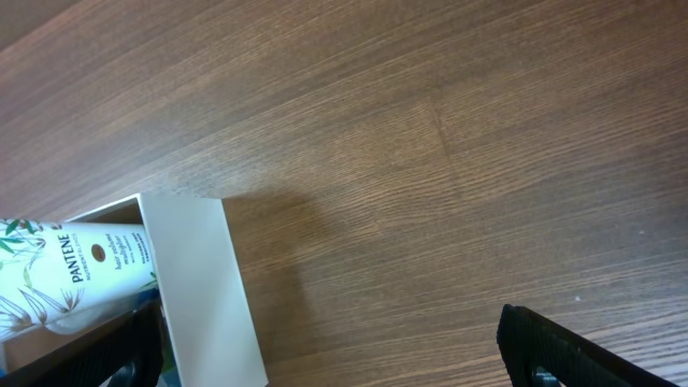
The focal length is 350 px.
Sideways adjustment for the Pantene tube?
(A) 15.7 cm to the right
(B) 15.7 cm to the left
B

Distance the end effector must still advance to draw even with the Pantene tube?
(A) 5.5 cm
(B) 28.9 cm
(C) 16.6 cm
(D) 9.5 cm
D

